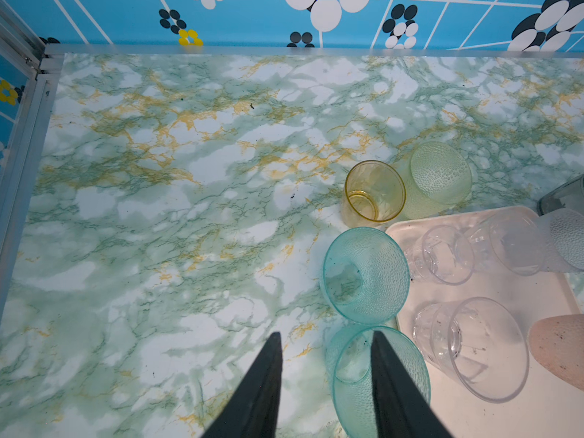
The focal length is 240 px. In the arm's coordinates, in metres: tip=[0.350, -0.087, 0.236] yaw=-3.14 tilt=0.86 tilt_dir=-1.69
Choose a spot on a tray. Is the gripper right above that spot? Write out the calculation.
Tray: pixel (552, 409)
Where the gripper would land: (296, 322)
Error right in the image ~ 0.321 m
Error up in the image ~ -0.098 m
Image right, in the arm's axes = (cos(yaw), sin(yaw)) = (cos(-3.14), sin(-3.14)) = (-1.000, -0.002)
Image up, in the arm's axes = (-sin(yaw), cos(yaw)) = (0.002, -1.000)
Move = error right * image right + error up * image up = 0.321 * (-1.000, -0.002) + (-0.098) * (0.002, -1.000) = (-0.321, 0.097) m
New position = tip + move = (0.350, -0.087) + (-0.321, 0.097) = (0.029, 0.010) m
Distance to move = sqrt((-0.321)**2 + 0.097**2) = 0.335 m
Lined up (within 0.02 m)? 0.335 >= 0.02, so no
